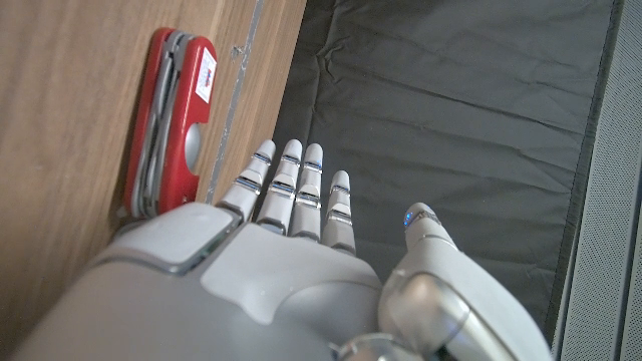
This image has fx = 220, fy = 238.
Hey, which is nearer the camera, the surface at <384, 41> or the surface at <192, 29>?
the surface at <192, 29>
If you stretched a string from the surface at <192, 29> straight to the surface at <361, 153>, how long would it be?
44.1 centimeters
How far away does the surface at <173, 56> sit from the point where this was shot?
13.9 centimeters
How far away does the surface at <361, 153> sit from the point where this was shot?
56.4 centimeters
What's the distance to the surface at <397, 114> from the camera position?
57.2 centimeters
